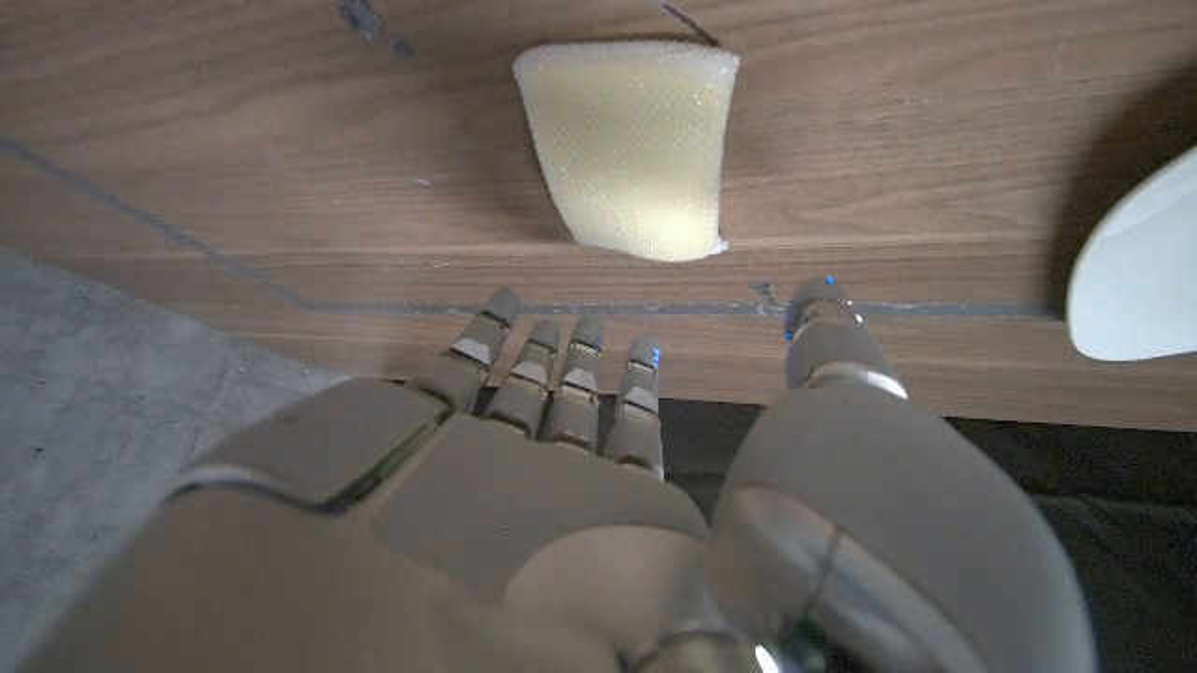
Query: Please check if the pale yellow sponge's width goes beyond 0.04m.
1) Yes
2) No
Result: 1
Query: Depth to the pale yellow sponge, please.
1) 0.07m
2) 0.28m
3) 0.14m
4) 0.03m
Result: 3
